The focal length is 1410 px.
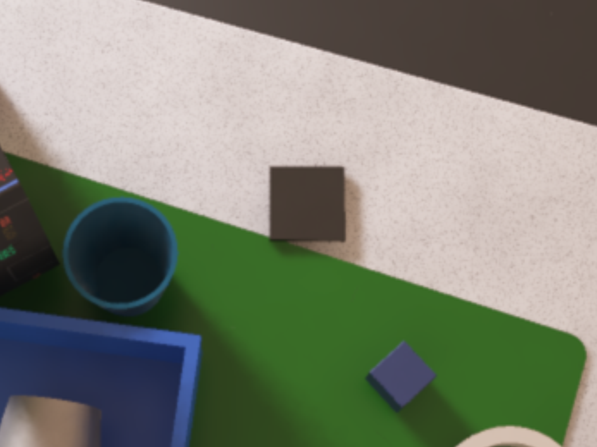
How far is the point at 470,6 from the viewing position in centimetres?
199.3

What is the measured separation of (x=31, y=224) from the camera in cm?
82.1

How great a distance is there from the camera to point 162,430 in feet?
2.99

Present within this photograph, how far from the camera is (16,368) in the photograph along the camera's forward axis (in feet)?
3.00

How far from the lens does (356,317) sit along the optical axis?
36.99 inches
